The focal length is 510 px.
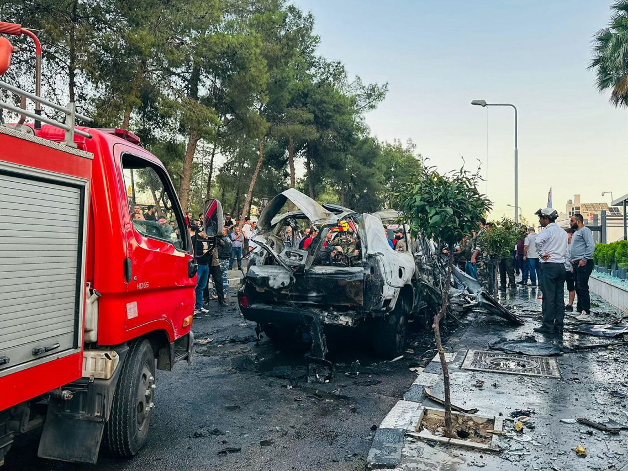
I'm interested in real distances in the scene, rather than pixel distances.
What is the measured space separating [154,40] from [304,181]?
76.4 ft

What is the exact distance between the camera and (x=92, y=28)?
42.7ft

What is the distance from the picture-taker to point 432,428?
430cm

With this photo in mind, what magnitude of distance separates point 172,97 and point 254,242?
11.7 metres

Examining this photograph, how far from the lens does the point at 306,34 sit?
28.2 metres

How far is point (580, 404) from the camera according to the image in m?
4.83

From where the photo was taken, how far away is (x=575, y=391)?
524 centimetres

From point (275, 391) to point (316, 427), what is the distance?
3.58ft

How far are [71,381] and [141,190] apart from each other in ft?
5.37

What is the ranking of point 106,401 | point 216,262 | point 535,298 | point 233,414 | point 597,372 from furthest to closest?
point 535,298, point 216,262, point 597,372, point 233,414, point 106,401

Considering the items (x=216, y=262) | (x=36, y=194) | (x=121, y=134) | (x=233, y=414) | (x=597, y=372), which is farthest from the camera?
(x=216, y=262)

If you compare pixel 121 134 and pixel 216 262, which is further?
pixel 216 262

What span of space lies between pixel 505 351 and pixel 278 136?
71.0ft

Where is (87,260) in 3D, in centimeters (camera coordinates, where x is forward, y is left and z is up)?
(302, 134, -15)

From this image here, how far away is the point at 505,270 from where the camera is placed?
47.5 ft

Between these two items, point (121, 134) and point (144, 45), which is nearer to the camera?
point (121, 134)

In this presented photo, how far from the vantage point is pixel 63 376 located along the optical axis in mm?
2774

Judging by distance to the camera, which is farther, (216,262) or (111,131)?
(216,262)

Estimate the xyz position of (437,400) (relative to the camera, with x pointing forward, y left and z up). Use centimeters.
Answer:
(479, -116, -154)

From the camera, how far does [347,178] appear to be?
1431 inches

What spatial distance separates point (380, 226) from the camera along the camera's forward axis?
6738 millimetres

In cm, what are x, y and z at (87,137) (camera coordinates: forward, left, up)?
(306, 136, 59)

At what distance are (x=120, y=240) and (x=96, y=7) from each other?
1266cm
